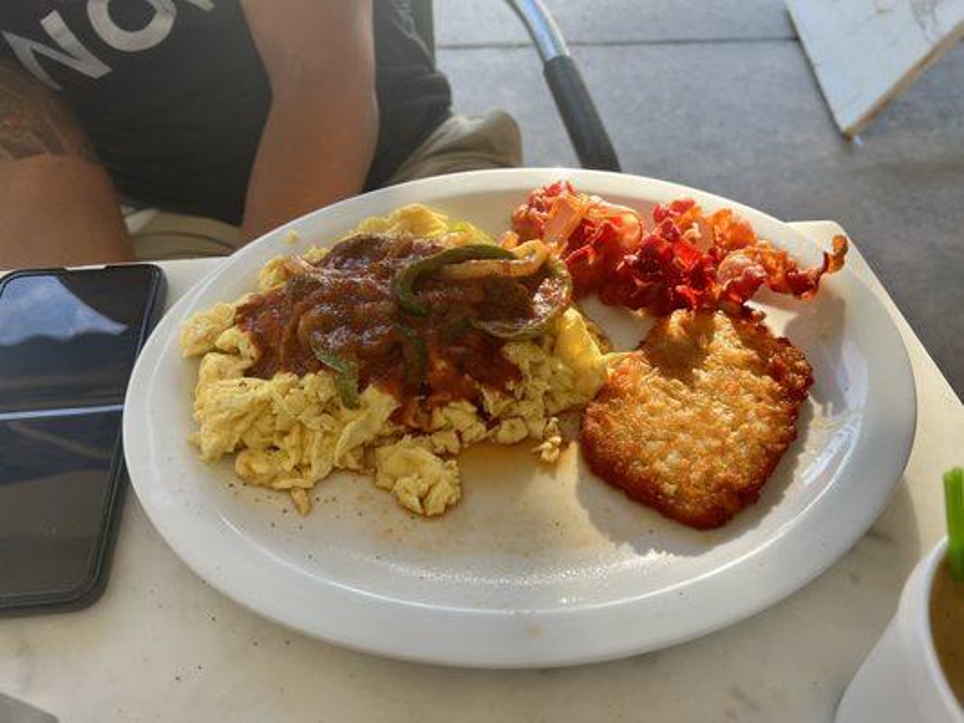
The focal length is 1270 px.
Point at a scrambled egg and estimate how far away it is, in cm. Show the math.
Pixel: (366, 434)
Edge pixels: (196, 409), (594, 394)
Span in the image = √((594 − 196)² + (409 − 394)²) = 398 px
Physical span ≈ 16.1 cm
Depth = focal length × physical span ÷ span in the image = 1270 × 16.1 ÷ 398 = 51.4 cm
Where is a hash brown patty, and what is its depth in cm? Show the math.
Pixel: (697, 416)
Edge pixels: (614, 485), (787, 340)
Span in the image = √((787 − 614)² + (485 − 340)²) = 226 px
Physical span ≈ 9.0 cm
Depth = focal length × physical span ÷ span in the image = 1270 × 9.0 ÷ 226 = 50.6 cm
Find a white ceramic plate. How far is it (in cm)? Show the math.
Pixel: (516, 505)
Edge pixels: (147, 510), (907, 456)
Span in the image = √((907 − 147)² + (510 − 456)²) = 762 px
Physical span ≈ 28.6 cm
Depth = focal length × physical span ÷ span in the image = 1270 × 28.6 ÷ 762 = 47.7 cm
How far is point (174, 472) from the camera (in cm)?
49.0
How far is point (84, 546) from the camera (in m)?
0.479
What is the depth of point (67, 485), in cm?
49.9
